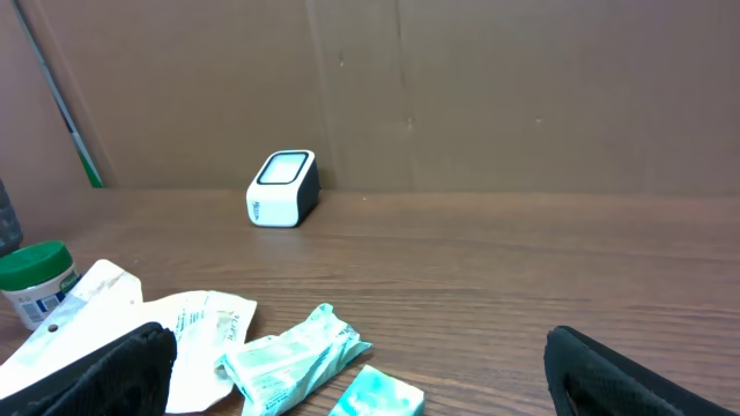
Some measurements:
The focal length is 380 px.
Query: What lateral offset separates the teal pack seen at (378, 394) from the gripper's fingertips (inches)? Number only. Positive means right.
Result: +0.3
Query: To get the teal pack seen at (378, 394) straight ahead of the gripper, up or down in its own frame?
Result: down
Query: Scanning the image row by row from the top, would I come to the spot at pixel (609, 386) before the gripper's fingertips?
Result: no
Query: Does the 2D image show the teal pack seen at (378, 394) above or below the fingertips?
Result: below
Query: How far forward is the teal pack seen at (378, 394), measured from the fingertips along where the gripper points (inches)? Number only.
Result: 4.4
